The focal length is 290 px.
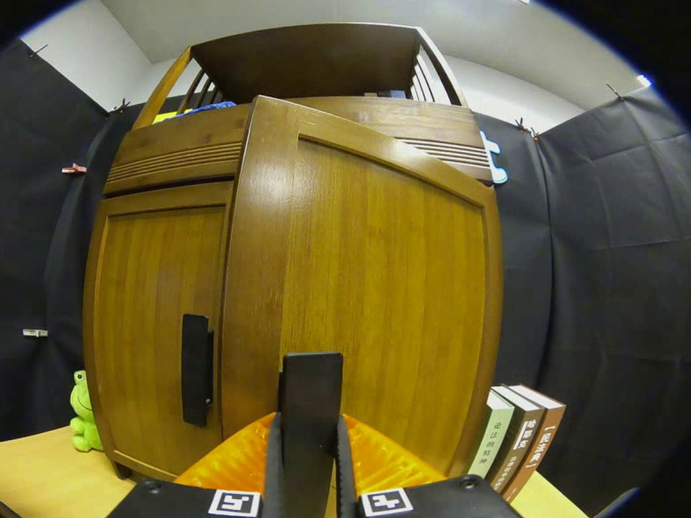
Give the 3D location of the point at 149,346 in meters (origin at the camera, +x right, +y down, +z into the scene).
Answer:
(-0.240, 0.120, 0.280)

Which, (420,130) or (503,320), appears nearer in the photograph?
(420,130)

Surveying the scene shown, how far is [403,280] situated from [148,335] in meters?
0.307

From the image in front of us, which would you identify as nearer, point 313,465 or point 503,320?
point 313,465

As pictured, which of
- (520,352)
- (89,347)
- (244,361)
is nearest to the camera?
(244,361)

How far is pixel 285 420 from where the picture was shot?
0.112 meters

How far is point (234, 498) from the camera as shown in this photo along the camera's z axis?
49mm

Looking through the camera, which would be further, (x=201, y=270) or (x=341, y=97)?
(x=341, y=97)

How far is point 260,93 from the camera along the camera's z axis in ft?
2.417

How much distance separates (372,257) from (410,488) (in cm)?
15.8

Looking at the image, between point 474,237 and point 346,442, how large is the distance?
0.235 meters

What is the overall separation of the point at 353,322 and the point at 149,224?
30.7cm

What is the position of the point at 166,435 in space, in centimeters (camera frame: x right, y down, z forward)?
(-23.2, 26.3, 25.8)

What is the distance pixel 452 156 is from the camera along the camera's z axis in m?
0.315

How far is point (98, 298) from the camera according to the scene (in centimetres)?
29.0

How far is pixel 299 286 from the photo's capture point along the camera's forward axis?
16.3 centimetres

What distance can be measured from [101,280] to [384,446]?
0.414 metres

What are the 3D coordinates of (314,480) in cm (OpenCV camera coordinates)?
(-1.1, 13.1, 10.8)

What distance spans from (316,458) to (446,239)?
0.209 meters

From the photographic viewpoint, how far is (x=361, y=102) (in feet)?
1.127

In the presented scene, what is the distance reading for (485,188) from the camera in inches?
11.24

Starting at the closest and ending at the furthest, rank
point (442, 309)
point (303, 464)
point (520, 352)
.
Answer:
point (303, 464)
point (442, 309)
point (520, 352)

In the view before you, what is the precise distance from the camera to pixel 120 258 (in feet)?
0.990
